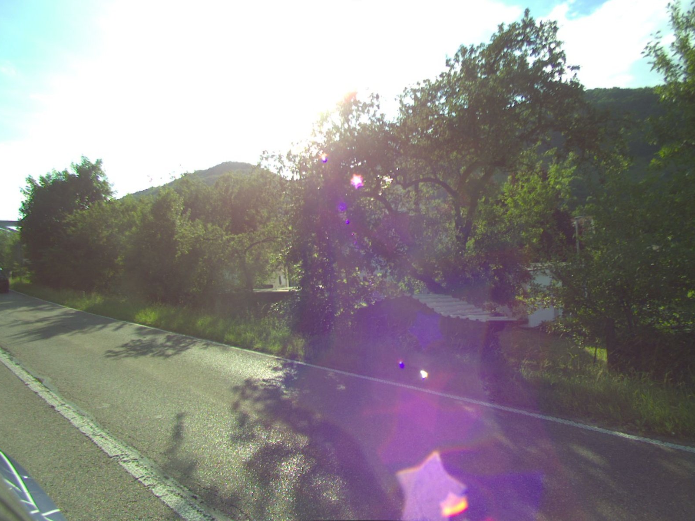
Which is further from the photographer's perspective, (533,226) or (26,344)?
(533,226)

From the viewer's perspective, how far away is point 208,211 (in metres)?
22.4

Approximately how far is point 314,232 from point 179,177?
58.7 feet

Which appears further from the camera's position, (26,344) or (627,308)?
(26,344)

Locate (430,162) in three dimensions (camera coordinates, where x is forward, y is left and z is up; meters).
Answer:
(9.99, -1.93, 2.21)

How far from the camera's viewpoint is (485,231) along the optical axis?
12424 mm

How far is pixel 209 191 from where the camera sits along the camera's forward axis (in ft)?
78.4

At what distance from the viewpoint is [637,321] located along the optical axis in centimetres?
629

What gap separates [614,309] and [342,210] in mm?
5198

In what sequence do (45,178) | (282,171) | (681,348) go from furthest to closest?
(45,178) → (282,171) → (681,348)

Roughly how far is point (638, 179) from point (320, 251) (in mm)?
5687

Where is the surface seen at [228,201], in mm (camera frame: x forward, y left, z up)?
(22462, 6095, 2934)

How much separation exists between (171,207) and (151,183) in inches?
254

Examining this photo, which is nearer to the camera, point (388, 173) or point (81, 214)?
point (388, 173)

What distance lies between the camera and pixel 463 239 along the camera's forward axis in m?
11.8

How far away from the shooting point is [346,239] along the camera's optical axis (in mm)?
9107

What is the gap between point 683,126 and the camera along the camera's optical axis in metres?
4.90

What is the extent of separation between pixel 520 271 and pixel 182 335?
8.12 metres

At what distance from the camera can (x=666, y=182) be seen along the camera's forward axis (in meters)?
5.47

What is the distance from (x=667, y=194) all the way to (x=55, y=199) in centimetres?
3223

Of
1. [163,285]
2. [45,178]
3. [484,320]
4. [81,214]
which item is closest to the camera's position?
[484,320]

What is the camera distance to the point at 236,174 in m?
22.3

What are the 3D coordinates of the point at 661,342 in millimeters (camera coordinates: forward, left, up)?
(5801, -4297, -1088)
